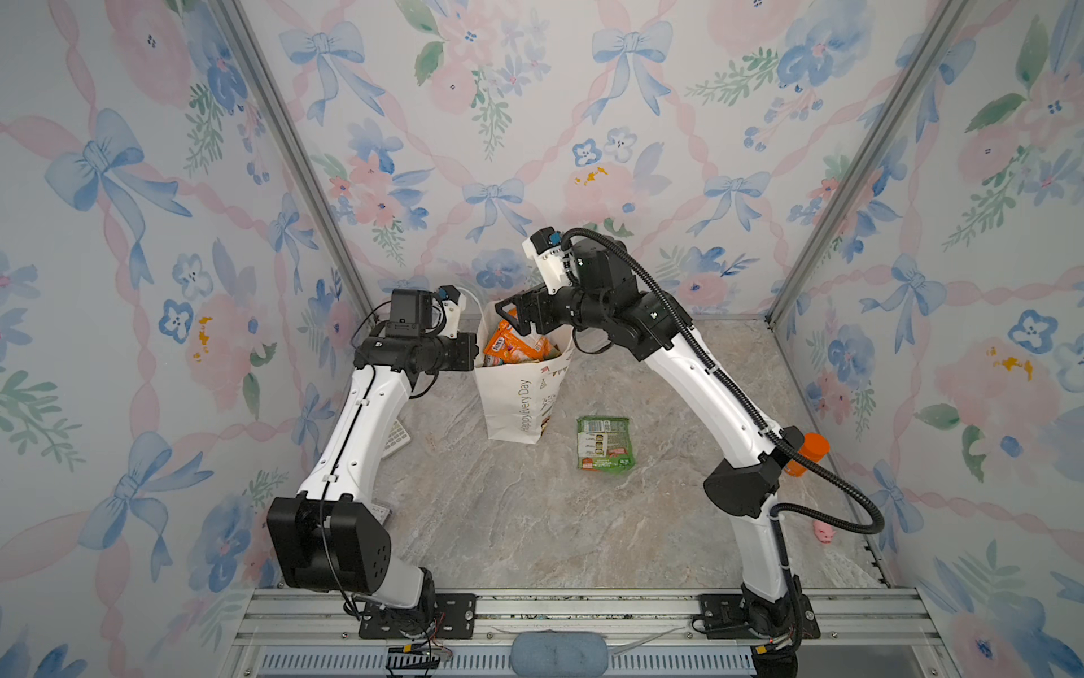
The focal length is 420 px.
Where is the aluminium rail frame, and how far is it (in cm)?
(275, 618), 76.9 cm
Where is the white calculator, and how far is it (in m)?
(398, 437), 0.972 m
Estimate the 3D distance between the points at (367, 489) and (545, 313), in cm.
32.9
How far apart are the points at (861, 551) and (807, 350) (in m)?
0.503
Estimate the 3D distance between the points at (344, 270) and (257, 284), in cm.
32.3
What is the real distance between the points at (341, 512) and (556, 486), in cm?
55.8
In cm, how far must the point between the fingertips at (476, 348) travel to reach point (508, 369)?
8.2
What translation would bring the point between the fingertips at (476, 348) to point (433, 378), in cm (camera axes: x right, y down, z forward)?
-5.4, 5.3, -11.1
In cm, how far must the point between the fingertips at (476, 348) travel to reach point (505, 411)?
15.3
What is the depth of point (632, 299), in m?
0.552
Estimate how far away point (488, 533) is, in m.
0.849
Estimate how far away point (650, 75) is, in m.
0.803
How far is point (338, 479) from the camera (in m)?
0.440
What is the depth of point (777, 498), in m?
0.587
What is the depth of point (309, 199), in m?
0.941
